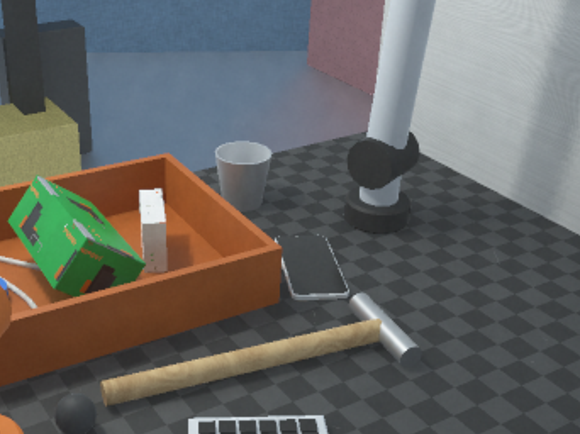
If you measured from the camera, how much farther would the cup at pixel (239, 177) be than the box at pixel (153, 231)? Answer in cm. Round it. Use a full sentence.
The range offset of the cup at pixel (239, 177) beyond the box at pixel (153, 231) is 15 cm.

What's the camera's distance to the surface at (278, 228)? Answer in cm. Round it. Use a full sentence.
The surface at (278, 228) is at a depth of 116 cm.

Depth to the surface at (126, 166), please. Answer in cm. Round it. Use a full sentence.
The surface at (126, 166) appears at a camera distance of 114 cm.

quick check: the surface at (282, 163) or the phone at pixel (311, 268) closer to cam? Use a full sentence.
Looking at the surface at (282, 163) and the phone at pixel (311, 268), the camera sits closer to the phone at pixel (311, 268).

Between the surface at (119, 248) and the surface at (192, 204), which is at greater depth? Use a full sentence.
Of the surface at (119, 248) and the surface at (192, 204), the one with the larger depth is the surface at (192, 204).

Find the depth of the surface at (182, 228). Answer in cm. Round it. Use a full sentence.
In this image, the depth of the surface at (182, 228) is roughly 114 cm.

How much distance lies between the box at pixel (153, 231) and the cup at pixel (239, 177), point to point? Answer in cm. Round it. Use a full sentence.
From the box at pixel (153, 231) to the cup at pixel (239, 177) it is 20 cm.

